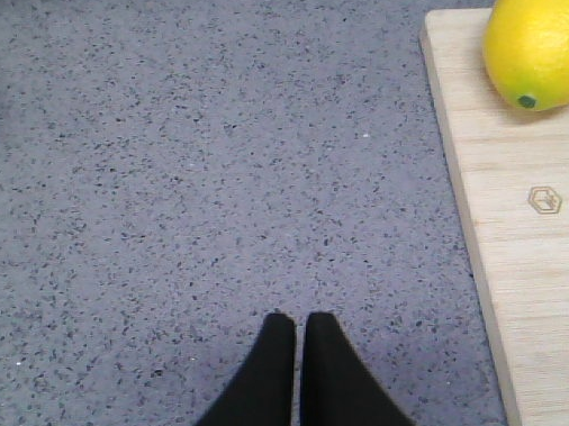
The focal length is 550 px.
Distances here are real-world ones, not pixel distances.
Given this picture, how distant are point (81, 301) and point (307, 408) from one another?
20.6cm

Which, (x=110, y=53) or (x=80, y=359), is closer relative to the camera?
(x=80, y=359)

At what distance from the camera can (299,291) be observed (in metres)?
0.282

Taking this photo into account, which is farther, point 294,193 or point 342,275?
point 294,193

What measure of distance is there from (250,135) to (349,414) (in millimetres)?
258

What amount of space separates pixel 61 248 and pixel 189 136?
0.302 feet

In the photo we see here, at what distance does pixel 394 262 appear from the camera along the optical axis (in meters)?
0.290

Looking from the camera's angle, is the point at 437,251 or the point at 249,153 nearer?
the point at 437,251

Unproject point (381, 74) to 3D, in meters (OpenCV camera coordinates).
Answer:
(0.061, -0.087, 0.345)

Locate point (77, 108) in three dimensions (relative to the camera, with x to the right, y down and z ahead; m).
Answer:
(-0.122, -0.062, 0.331)

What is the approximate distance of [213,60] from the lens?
34.9 centimetres

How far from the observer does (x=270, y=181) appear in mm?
310

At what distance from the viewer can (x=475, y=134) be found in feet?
0.995

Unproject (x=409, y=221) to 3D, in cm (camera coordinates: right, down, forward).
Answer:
(6.8, 0.5, 30.0)

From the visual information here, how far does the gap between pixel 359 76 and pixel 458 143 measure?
0.080m

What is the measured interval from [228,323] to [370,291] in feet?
0.239

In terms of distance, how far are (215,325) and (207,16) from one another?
0.207m

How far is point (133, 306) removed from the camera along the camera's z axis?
10.93 inches

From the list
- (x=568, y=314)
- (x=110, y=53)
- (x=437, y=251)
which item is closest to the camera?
(x=568, y=314)

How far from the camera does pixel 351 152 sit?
1.049ft

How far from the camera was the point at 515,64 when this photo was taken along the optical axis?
0.903 ft

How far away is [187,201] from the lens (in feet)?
0.997

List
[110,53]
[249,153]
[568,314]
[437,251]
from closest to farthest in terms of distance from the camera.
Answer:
[568,314], [437,251], [249,153], [110,53]
